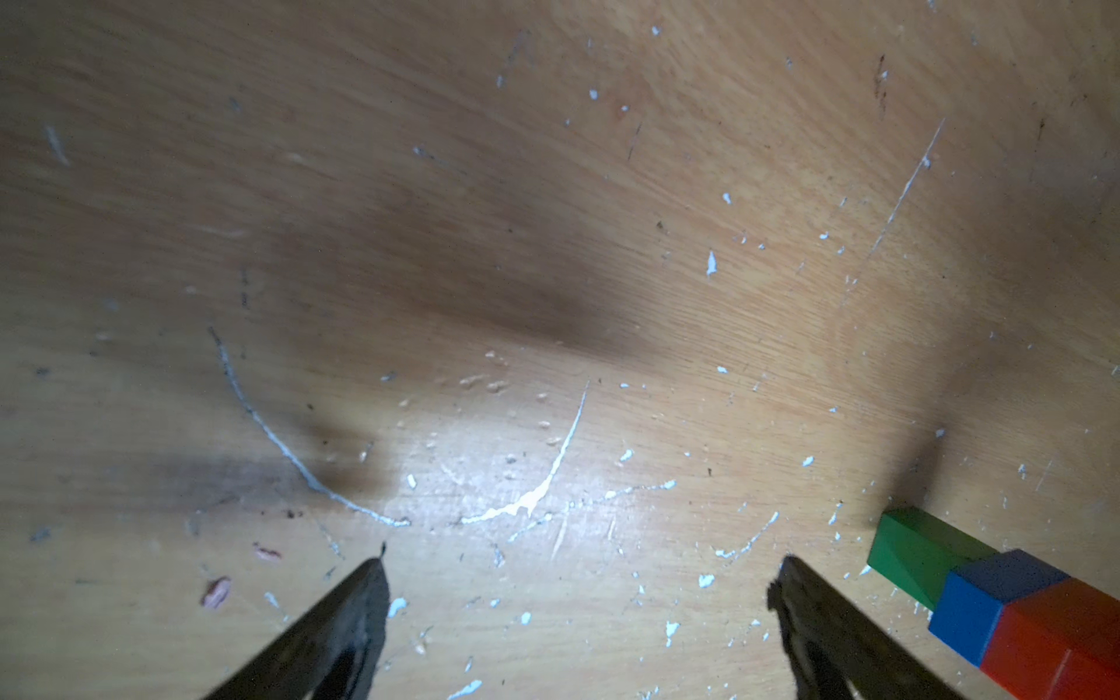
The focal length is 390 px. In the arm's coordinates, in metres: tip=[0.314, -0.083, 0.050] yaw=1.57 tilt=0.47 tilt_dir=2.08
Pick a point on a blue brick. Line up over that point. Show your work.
Blue brick: pixel (986, 584)
Going straight down, the gripper lands at: (522, 484)
Error right in the picture ≈ 0.192 m
Error up in the picture ≈ -0.063 m
Picture right, in the arm's axes = (cos(yaw), sin(yaw)) = (cos(1.57), sin(1.57)) = (0.001, 1.000)
Picture up, in the arm's axes = (-sin(yaw), cos(yaw)) = (-1.000, 0.001)
Move = error right × picture right + error up × picture up = 0.192 × (0.001, 1.000) + (-0.063) × (-1.000, 0.001) = (0.063, 0.192) m
Goal = tip + move = (0.314, -0.083) + (0.063, 0.192) = (0.377, 0.109) m
Length of the move = √(0.063² + 0.192²) = 0.202 m
Lined up to begin with (within 0.02 m)? 0.202 ≥ 0.02, so no
